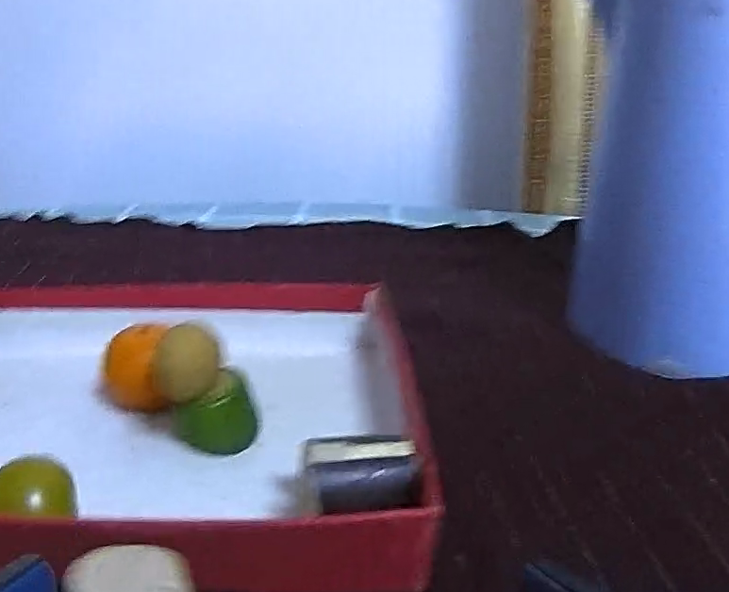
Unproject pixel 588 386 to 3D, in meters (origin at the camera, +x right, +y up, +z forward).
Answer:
(0.112, -0.043, 0.335)

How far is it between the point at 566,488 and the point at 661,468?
0.158ft

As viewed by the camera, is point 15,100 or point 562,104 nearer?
point 562,104

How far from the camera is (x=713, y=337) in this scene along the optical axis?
34.8 cm

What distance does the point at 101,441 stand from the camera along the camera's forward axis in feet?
0.905

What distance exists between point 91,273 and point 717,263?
41.5 centimetres

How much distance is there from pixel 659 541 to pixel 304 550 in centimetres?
13.0

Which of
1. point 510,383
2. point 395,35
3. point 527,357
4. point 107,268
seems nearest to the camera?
point 510,383

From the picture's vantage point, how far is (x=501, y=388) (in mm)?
335

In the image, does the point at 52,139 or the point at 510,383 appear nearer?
the point at 510,383

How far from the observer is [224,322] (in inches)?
14.23

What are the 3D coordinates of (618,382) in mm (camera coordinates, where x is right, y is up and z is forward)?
(130, -41, 340)

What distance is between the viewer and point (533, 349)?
38.1cm

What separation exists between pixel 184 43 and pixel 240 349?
2.237ft

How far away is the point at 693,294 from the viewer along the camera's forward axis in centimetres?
34.8

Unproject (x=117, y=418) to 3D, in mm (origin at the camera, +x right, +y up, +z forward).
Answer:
(-109, -53, 294)

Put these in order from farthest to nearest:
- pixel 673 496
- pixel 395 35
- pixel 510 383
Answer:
pixel 395 35, pixel 510 383, pixel 673 496

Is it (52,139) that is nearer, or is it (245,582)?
(245,582)

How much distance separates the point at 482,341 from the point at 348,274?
134 millimetres

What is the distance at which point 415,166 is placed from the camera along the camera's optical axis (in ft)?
2.993

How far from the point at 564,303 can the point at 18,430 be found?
34.2 centimetres

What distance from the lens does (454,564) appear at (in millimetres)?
217

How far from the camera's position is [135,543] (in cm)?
18.4
